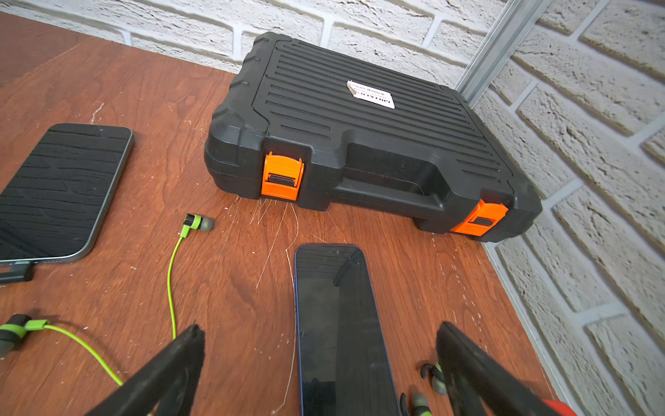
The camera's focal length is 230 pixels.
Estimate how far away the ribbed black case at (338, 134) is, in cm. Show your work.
Actual size ~ 35.0 cm
Opposite edges: (220, 104), (534, 185)
Size in pixels = sqrt((534 - 220)**2 + (185 - 104)**2) = 324 px
Distance = focal length * actual size / size in pixels = 230 * 35.0 / 324 = 24.8 cm
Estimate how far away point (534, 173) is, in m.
0.29
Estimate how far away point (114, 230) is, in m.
0.19
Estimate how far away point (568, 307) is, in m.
0.25
